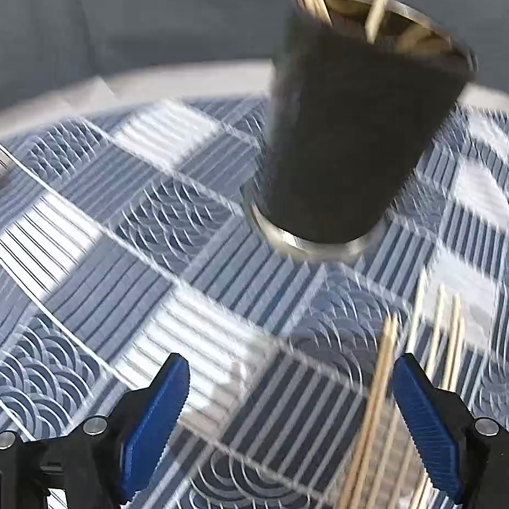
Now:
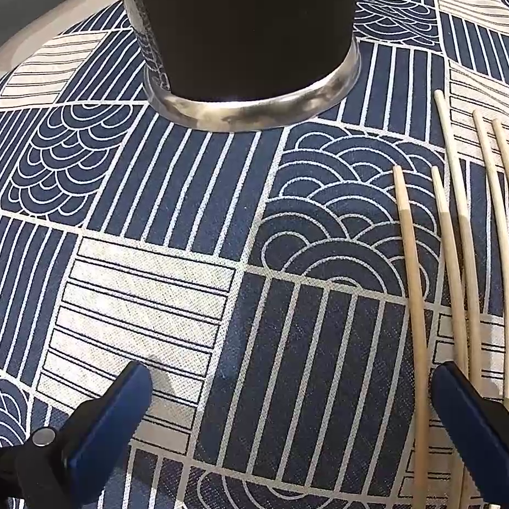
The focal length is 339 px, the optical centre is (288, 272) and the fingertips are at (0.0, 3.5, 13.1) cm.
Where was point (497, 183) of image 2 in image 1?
[437, 337]
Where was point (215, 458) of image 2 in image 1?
[230, 443]
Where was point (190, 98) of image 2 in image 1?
[272, 224]
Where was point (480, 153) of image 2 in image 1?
[433, 315]
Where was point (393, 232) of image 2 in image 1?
[366, 356]
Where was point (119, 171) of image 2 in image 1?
[209, 249]
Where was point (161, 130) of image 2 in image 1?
[244, 233]
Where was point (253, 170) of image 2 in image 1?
[296, 285]
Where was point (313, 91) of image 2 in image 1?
[345, 246]
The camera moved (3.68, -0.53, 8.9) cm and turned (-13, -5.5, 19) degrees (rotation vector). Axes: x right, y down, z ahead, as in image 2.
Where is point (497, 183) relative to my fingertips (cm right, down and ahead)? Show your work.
Same point in image 1: (437, 337)
Lens distortion: too large to triangulate
Depth by eye ≈ 13.1 cm
Right of the camera ≈ 9.6 cm
Down from the camera ≈ -4.1 cm
From the fingertips = (right, down, depth) - fingertips = (9.6, -4.1, 13.1) - (0.0, 3.5, 13.1) = (9.6, -7.6, 0.0) cm
Between the fingers? no
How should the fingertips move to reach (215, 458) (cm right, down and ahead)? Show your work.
Same point in image 1: (230, 443)
Lens distortion: noticeable, but triangulation still works here
Without the rotation = (230, 443) rotated by (13, 5.5, -19) degrees = (308, 359)
Disparity in y = 359 - 458 = -99 px
Pixels from centre = 359 - 272 = 87 px
Depth = (focal length · move down - pixels from centre · move ahead) / disparity = (339 · (-0.53) - 87 · 8.9) / (-99) = (-179.67 - 774.3) / (-99) = -953.97 / (-99) = 9.6 cm
Right of the camera ≈ -2.4 cm
Down from the camera ≈ 6.0 cm
From the fingertips = (right, down, depth) - fingertips = (-2.4, 6.0, 9.6) - (0.0, 3.5, 13.1) = (-2.4, 2.5, -3.5) cm
Between the fingers? maybe
